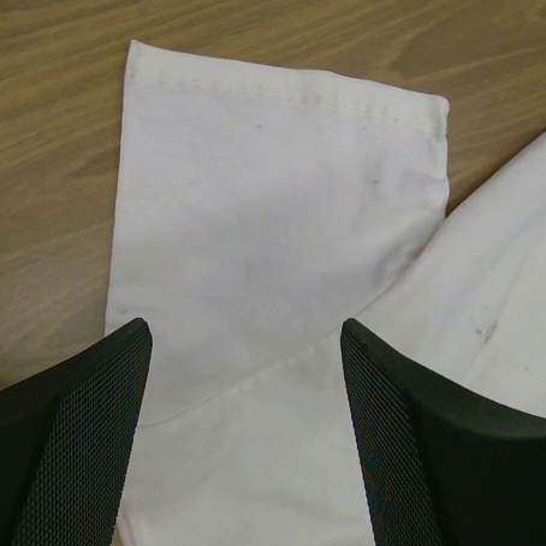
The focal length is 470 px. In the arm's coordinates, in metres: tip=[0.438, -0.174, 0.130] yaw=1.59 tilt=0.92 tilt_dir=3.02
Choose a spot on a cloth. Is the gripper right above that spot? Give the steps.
Cloth: at (520, 303)
Where the gripper would land: (214, 311)
Gap right in the picture: about 0.183 m
Gap up in the picture: about 0.003 m
Picture right, in the arm's axes = (cos(yaw), sin(yaw)) = (cos(1.59), sin(1.59)) = (-0.019, 1.000)
Picture up, in the arm's axes = (-sin(yaw), cos(yaw)) = (-1.000, -0.019)
Move = gap right * picture right + gap up * picture up = 0.183 * (-0.019, 1.000) + 0.003 * (-1.000, -0.019) = (-0.006, 0.183) m
New position = tip + move = (0.438, -0.174) + (-0.006, 0.183) = (0.432, 0.009) m
Distance to move = sqrt((-0.006)^2 + 0.183^2) = 0.183 m
Lined up (within 0.02 m)? 0.183 >= 0.02, so no
